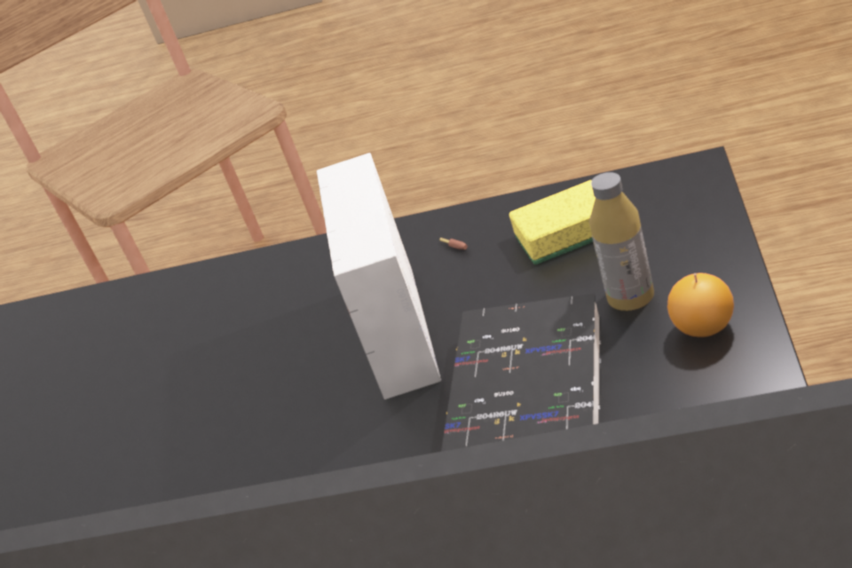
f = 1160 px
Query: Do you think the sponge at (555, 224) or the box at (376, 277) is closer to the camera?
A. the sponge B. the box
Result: B
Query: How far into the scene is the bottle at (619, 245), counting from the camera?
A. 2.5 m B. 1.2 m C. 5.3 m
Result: B
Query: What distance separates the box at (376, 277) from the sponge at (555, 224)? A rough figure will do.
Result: 0.3 m
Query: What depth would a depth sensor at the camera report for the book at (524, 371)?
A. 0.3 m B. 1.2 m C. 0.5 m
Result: B
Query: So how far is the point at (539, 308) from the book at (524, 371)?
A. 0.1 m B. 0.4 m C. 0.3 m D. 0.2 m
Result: A
